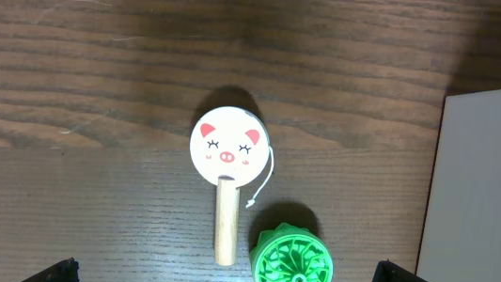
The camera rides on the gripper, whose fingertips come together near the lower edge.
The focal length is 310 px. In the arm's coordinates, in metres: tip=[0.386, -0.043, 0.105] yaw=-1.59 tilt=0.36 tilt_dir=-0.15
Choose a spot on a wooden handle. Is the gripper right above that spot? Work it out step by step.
Wooden handle: pixel (228, 192)
Spot straight below the gripper: (211, 201)
Offset right in the image ≈ 0.010 m
Offset up in the image ≈ 0.010 m
Image right, in the arm's axes = (cos(yaw), sin(yaw)) = (cos(-1.59), sin(-1.59)) = (-0.019, -1.000)
Image up, in the arm's axes = (-sin(yaw), cos(yaw)) = (1.000, -0.019)
Move = offset right × image right + offset up × image up = 0.010 × (-0.019, -1.000) + 0.010 × (1.000, -0.019) = (0.010, -0.010) m
New position = tip + move = (0.386, -0.043) + (0.010, -0.010) = (0.396, -0.053) m
Distance to move = √(0.010² + (-0.010)²) = 0.014 m
Lined up (within 0.02 m)? 0.014 < 0.02, so yes
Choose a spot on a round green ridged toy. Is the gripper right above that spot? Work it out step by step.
Round green ridged toy: pixel (290, 258)
Spot straight below the gripper: (211, 201)
Offset right in the image ≈ 0.049 m
Offset up in the image ≈ -0.031 m
Image right, in the arm's axes = (cos(yaw), sin(yaw)) = (cos(-1.59), sin(-1.59)) = (-0.019, -1.000)
Image up, in the arm's axes = (-sin(yaw), cos(yaw)) = (1.000, -0.019)
Move = offset right × image right + offset up × image up = 0.049 × (-0.019, -1.000) + (-0.031) × (1.000, -0.019) = (-0.032, -0.048) m
New position = tip + move = (0.386, -0.043) + (-0.032, -0.048) = (0.354, -0.091) m
Distance to move = √((-0.032)² + (-0.048)²) = 0.058 m
Lined up (within 0.02 m)? 0.058 ≥ 0.02, so no
